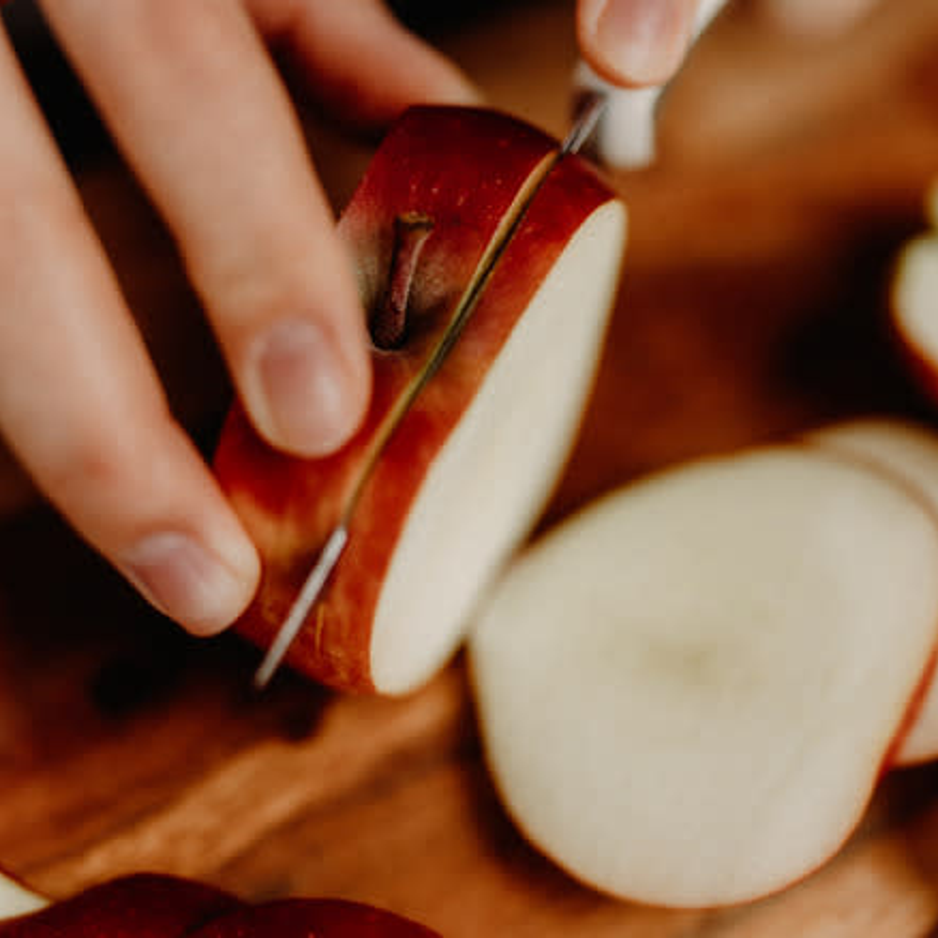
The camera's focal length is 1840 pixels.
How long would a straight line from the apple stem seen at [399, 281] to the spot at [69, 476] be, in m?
Approximately 0.042 m.
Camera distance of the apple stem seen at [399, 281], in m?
Its depth is about 0.211 m.
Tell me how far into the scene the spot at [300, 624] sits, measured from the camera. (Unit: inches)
About 8.7 in.
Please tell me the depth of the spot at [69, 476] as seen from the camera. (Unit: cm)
The camera is 20.2 cm from the spot at [69, 476].
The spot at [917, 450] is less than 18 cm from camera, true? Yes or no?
No.
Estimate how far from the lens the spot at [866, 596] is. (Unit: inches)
9.7 in, roughly.
